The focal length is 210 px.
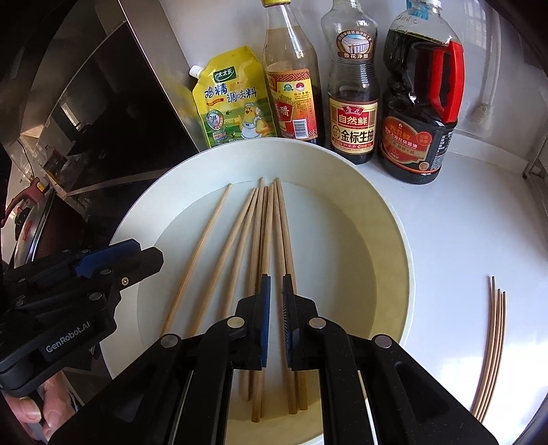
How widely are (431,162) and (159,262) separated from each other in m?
0.300

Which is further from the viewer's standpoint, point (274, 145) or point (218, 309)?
point (274, 145)

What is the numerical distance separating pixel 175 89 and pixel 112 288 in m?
0.289

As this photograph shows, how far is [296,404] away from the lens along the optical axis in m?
0.124

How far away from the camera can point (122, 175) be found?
398mm

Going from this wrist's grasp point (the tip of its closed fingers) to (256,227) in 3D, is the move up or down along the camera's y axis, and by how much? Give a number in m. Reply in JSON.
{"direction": "up", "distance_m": 0.043}

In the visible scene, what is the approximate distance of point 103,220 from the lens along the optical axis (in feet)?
1.091

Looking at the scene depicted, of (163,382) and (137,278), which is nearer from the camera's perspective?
(163,382)

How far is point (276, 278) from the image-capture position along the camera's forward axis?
18.5 centimetres

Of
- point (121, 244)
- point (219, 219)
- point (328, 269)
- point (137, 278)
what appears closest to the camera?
point (137, 278)

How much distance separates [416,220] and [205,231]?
247 mm

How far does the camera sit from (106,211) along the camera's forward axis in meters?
0.375

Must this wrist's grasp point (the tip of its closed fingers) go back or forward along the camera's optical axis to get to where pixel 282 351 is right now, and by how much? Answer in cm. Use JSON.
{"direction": "forward", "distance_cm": 2.2}

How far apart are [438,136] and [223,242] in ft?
0.882

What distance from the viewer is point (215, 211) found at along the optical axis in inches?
9.45

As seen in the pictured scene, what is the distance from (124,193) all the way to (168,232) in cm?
26.7

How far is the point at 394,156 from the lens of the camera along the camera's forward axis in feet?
0.731

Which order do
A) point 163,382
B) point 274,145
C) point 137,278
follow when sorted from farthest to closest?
point 274,145 > point 137,278 > point 163,382

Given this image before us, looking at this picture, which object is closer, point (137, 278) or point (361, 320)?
point (137, 278)

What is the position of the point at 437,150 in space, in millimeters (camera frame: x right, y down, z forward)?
(190, -97, 177)

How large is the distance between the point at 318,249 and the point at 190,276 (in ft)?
0.440

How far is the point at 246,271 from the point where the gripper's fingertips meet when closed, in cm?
7.4

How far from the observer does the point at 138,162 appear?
0.352 metres

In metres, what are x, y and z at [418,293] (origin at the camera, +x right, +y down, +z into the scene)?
(0.145, 0.061, 0.171)

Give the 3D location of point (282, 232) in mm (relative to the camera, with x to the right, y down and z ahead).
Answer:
(7, 0, 206)

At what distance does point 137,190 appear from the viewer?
374 mm

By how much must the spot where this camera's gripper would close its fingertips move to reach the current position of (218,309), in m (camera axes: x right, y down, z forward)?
(-0.054, 0.035, 0.054)
